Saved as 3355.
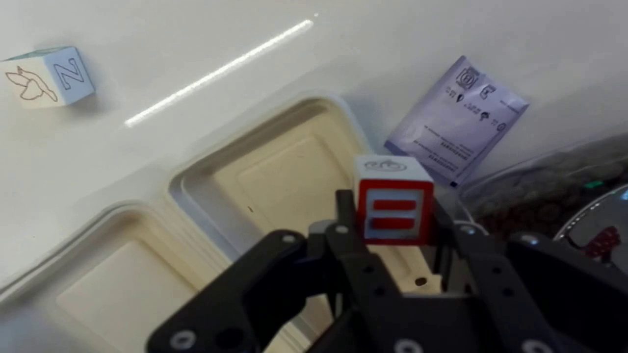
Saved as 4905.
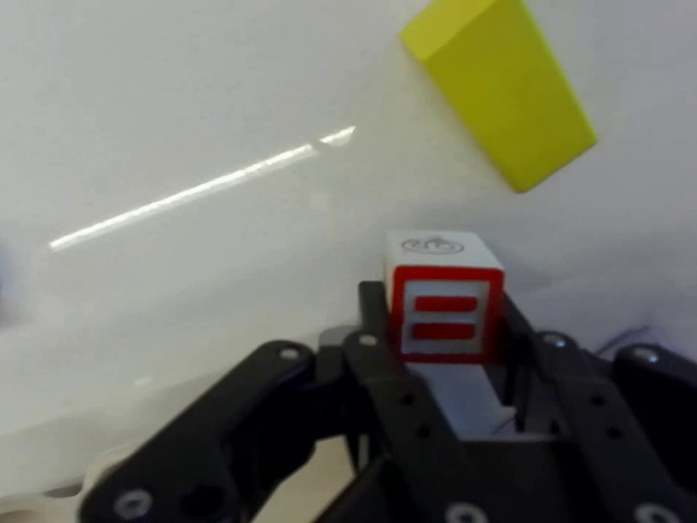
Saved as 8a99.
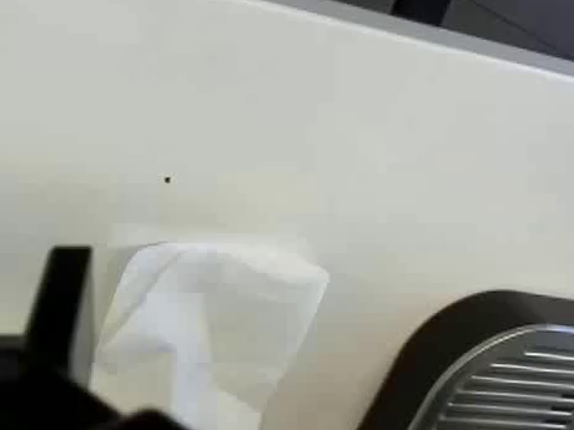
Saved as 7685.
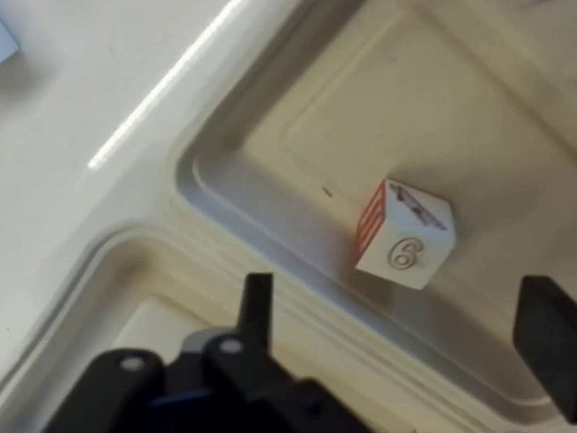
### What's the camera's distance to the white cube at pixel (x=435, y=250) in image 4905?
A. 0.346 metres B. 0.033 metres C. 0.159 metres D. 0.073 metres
C

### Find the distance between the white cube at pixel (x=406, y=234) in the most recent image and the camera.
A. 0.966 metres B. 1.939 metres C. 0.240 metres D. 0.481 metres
C

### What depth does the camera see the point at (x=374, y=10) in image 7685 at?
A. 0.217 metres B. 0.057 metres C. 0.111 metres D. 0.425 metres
A

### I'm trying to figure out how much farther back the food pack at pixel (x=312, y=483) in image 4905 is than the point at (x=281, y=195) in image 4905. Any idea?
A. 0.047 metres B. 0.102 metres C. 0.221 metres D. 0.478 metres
A

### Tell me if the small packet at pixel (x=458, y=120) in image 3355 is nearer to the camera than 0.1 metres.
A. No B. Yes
A

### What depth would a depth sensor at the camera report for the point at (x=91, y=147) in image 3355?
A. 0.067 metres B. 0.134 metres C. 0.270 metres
C

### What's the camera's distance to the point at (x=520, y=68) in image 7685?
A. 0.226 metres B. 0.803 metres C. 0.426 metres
A

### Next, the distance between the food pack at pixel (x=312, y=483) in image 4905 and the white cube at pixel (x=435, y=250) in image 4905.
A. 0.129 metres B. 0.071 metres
A

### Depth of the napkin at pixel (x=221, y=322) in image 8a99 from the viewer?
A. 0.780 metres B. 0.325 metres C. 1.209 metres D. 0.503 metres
D

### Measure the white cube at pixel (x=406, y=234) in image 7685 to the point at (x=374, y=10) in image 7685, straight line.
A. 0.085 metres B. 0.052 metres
A

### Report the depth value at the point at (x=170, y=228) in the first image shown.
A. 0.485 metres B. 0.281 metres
B

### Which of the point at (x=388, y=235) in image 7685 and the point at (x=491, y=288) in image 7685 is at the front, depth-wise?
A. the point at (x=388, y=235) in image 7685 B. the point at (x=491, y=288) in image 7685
A

